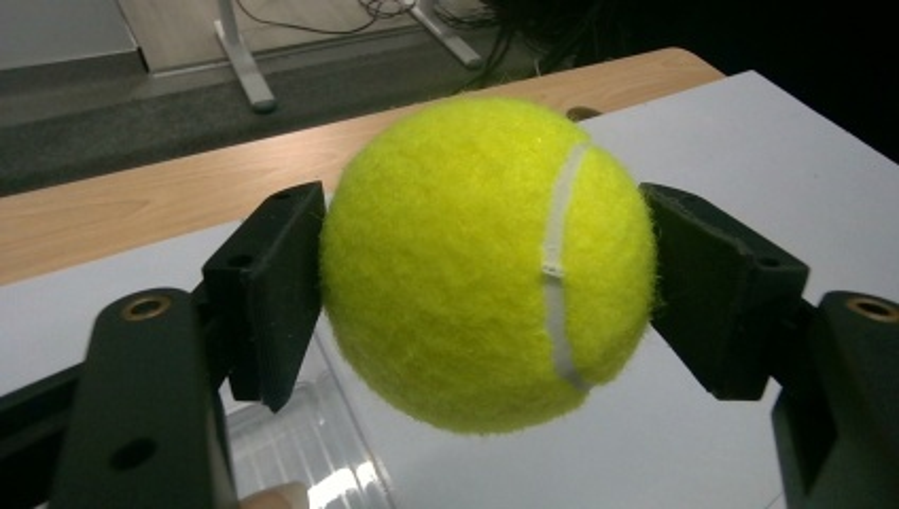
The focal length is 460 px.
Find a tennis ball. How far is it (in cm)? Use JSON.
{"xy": [488, 242], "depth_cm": 7.6}
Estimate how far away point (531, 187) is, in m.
0.079
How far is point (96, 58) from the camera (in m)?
1.353
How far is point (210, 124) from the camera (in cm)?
133.4
